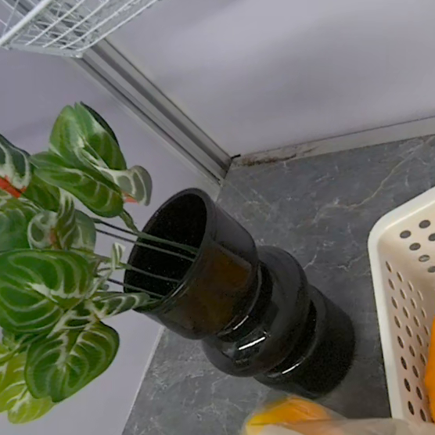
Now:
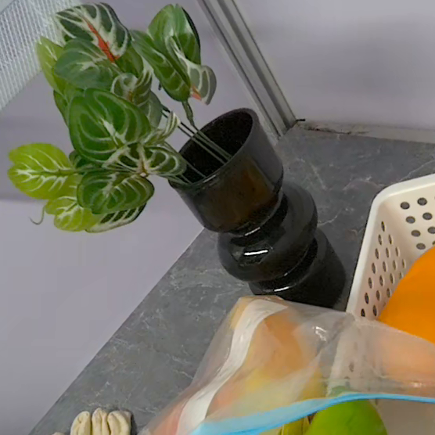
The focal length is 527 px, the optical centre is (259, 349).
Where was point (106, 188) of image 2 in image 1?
[61, 360]
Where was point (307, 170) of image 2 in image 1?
[265, 211]
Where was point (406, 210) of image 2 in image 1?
[408, 239]
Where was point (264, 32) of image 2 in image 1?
[169, 82]
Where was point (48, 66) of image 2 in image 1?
out of view
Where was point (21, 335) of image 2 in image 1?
out of view
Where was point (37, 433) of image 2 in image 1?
out of view
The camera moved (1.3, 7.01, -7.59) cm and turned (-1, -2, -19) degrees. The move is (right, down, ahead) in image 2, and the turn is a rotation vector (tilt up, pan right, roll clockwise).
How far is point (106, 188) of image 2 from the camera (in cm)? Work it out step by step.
Same point in image 1: (61, 360)
Lens distortion: small, but non-square pixels can throw off triangulation
Estimated depth ≈ 36.9 cm
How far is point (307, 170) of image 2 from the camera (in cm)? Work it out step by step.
Same point in image 1: (265, 211)
Lens distortion: small, but non-square pixels can throw off triangulation
Estimated depth ≈ 67.6 cm
